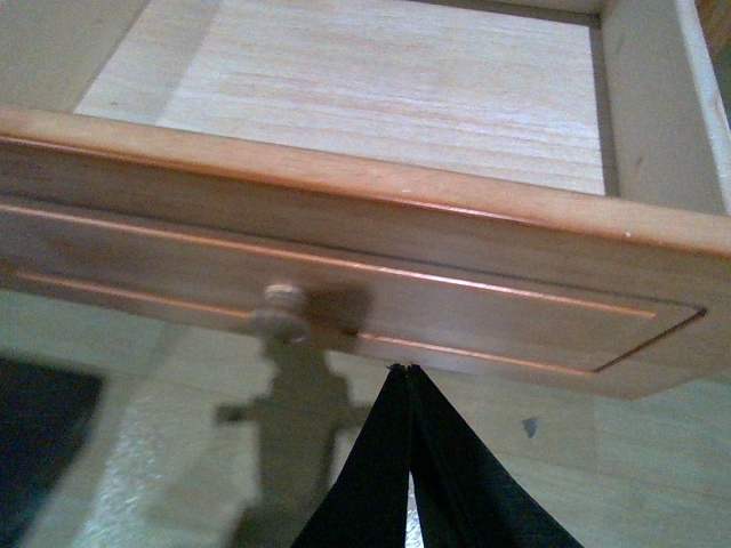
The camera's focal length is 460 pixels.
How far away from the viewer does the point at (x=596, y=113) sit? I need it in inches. 10.5
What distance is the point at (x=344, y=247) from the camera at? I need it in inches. 4.7
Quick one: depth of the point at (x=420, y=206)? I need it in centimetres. 9.8
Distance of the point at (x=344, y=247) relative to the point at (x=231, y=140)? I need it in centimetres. 3.8
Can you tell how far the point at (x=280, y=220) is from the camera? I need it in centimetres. 11.3
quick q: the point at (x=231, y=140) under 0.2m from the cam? yes
